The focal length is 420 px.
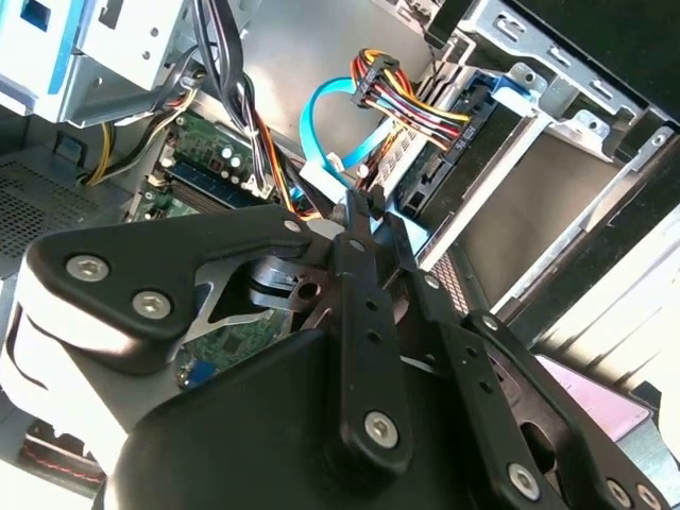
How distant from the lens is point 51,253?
7.0 centimetres

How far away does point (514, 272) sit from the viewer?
0.257 meters

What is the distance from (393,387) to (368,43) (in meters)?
0.303

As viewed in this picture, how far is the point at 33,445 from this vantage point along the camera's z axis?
0.965 ft

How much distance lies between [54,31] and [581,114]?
0.718 ft

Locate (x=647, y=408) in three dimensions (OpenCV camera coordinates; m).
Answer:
(0.323, 0.163, 0.434)

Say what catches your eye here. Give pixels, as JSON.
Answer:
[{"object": "light blue cable", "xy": [308, 126]}, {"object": "disk", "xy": [412, 232]}]

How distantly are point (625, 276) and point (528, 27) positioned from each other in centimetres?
31.6

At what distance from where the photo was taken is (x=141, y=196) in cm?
37.0

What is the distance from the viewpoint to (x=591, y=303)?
0.396 m

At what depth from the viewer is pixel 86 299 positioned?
6.5cm

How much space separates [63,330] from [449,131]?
162 mm

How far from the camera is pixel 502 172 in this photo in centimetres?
19.4

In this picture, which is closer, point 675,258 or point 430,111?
point 430,111

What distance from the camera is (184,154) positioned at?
343 mm

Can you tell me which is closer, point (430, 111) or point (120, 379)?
point (120, 379)

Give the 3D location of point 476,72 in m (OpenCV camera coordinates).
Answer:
(0.062, -0.081, 0.187)

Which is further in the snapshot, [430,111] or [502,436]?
[430,111]
